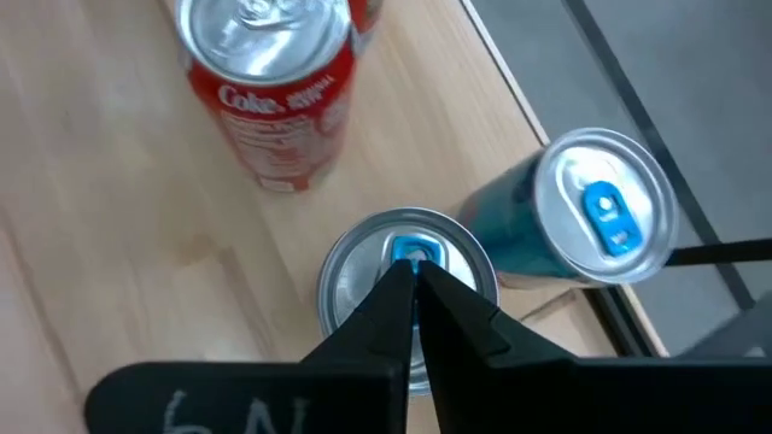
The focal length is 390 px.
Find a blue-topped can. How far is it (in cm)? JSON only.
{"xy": [572, 218], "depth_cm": 12.3}
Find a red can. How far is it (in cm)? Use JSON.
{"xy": [272, 66], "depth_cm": 12.6}
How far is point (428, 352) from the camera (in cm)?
8.8
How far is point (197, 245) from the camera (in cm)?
26.8
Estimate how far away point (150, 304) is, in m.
0.256
